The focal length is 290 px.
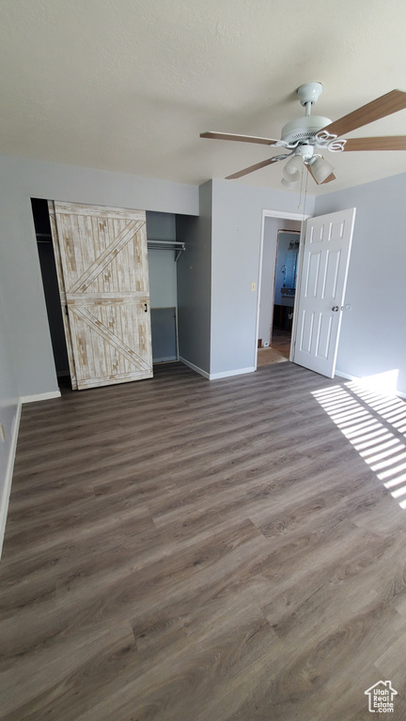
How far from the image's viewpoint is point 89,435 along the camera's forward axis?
275 centimetres

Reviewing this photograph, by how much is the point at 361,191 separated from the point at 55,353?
461 centimetres

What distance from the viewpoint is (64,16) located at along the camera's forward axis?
1.30 m

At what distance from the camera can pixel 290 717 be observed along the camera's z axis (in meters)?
0.99

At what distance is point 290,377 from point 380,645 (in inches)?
126

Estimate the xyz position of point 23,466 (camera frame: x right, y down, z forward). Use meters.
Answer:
(-1.42, 0.84, 2.30)

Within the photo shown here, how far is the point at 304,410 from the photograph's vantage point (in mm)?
3201

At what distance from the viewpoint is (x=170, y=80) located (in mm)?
1697

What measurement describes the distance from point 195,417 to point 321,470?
1322mm

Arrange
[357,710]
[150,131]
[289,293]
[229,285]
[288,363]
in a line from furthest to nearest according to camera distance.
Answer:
1. [289,293]
2. [288,363]
3. [229,285]
4. [150,131]
5. [357,710]

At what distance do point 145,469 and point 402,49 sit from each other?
2943 millimetres

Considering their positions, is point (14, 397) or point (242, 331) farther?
point (242, 331)

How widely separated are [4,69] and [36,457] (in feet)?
8.41

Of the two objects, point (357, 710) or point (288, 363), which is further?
point (288, 363)

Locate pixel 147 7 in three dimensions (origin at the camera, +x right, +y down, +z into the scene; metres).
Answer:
(-0.24, -1.52, 1.25)

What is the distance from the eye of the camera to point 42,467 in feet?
7.53

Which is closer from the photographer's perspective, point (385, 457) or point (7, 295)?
point (385, 457)

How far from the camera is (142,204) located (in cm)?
355

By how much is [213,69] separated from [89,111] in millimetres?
951

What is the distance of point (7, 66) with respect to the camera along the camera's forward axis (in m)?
1.58

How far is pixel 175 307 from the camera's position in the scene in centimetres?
487

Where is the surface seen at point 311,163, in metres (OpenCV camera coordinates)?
(0.76, -1.37, 2.03)

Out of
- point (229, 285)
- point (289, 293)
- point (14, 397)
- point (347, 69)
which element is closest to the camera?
point (347, 69)
